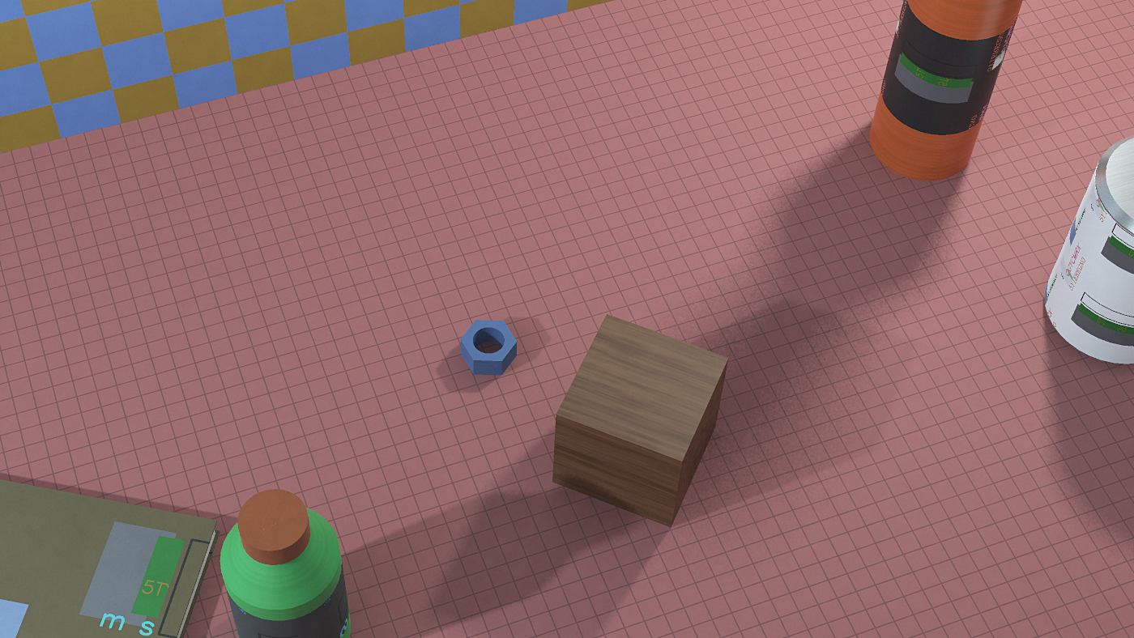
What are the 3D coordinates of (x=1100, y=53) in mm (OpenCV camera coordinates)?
(324, -161, 1095)

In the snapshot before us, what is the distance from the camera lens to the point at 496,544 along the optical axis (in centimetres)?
88.8

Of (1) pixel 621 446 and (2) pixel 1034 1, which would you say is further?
(2) pixel 1034 1

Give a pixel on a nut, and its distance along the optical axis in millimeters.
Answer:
(492, 335), 953 millimeters

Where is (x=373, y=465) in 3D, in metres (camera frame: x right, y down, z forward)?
(-0.098, 0.074, 0.912)

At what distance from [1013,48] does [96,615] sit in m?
0.630

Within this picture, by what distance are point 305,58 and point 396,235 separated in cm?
33.4

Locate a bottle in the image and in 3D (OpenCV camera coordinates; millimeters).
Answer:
(284,571), at (-122, 109, 776)

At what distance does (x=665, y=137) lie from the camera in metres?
1.045

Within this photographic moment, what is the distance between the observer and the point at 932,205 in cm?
102.2

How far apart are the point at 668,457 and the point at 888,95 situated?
0.280 metres

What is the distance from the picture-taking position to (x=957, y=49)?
3.100 ft

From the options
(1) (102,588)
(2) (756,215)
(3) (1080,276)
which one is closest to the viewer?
(1) (102,588)

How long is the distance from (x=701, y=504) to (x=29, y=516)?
0.330 metres

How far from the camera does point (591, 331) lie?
964 millimetres

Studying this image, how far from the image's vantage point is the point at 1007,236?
101.1cm

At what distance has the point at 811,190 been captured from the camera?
102.5 cm

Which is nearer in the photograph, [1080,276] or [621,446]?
[621,446]

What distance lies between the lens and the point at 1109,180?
893 millimetres
